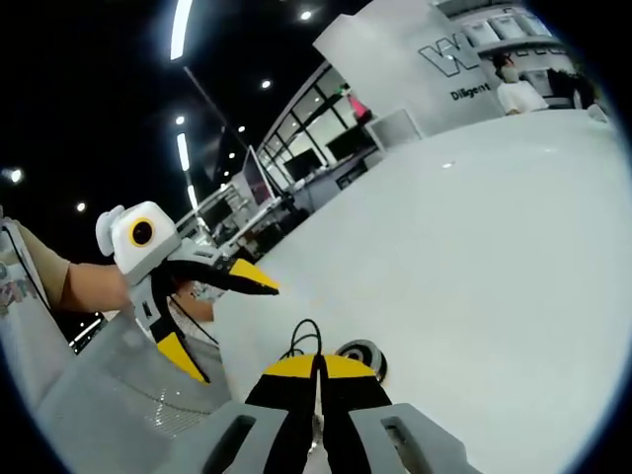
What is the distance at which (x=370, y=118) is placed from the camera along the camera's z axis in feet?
6.58

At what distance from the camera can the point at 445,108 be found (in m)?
1.52

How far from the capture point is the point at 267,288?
0.568ft

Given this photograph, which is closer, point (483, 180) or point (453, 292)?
point (453, 292)

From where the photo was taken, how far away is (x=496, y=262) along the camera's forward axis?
137 millimetres

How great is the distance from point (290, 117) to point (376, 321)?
14.005ft

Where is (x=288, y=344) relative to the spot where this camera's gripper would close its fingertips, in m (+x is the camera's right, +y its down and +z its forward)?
(-0.038, 0.045, 0.094)

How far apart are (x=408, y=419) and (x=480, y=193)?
1.038 feet

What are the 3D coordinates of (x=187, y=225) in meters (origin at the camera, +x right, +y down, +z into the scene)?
(-2.894, -0.549, 3.929)

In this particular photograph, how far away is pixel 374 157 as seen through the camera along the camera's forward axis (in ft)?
6.45

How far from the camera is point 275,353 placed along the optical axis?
0.714ft

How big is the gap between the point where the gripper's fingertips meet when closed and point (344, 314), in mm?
91

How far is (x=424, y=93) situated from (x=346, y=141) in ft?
4.68

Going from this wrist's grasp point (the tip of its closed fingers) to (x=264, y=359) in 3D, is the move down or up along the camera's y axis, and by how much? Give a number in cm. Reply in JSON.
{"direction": "down", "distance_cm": 6.7}

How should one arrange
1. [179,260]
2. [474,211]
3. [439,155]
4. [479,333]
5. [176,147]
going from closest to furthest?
1. [479,333]
2. [179,260]
3. [474,211]
4. [439,155]
5. [176,147]

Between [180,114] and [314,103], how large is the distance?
2250mm

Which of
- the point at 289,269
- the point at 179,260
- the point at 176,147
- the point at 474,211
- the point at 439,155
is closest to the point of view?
the point at 179,260

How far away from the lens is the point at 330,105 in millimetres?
2885

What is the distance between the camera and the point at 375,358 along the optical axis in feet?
0.41

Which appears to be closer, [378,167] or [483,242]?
[483,242]

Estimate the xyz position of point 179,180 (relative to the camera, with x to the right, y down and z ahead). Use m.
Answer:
(-2.672, -1.351, 3.195)

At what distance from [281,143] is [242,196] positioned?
142.3 centimetres

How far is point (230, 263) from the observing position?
0.18 m

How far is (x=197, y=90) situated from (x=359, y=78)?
214.5 cm

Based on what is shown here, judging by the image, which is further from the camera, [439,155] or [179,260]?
[439,155]

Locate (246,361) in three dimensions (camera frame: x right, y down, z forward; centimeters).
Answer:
(-9.2, 14.3, 22.9)

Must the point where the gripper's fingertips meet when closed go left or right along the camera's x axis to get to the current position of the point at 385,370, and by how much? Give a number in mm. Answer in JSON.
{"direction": "right", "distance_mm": 44}
